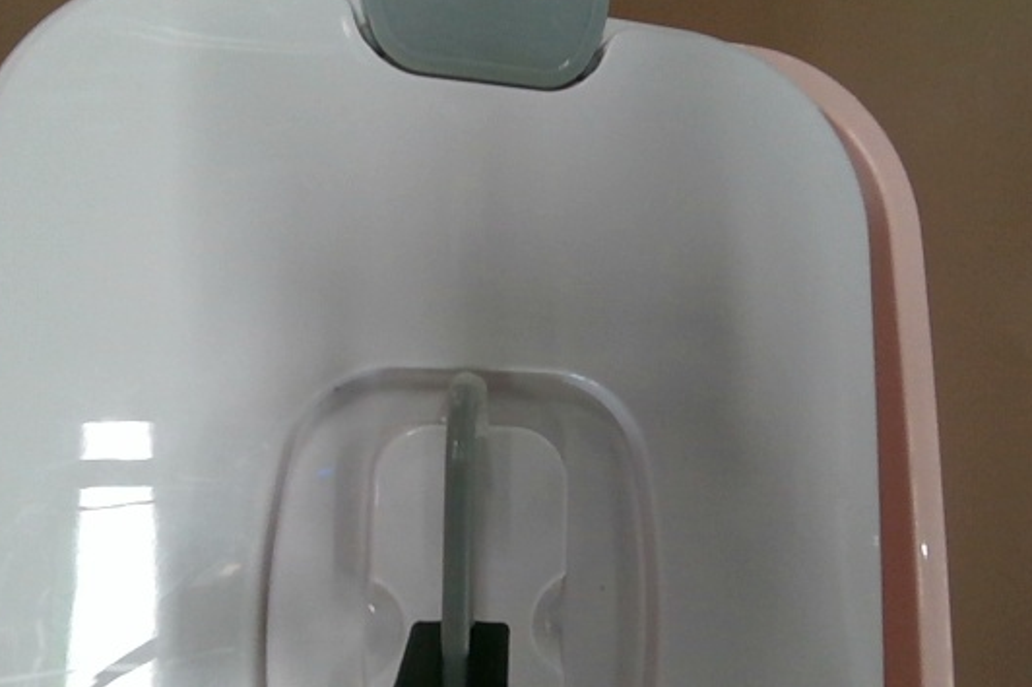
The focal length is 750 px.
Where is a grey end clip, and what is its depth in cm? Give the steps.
Pixel: (452, 22)
Edges: (362, 6), (598, 44)
Apparent span = √((598 - 362)² + (44 - 6)²) = 239 px
Real span ≈ 6.5 cm
Distance = focal length · real span / apparent span = 750 · 6.5 / 239 = 20.4 cm
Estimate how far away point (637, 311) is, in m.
0.219
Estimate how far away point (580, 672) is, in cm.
20.8
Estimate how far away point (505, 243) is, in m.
0.215
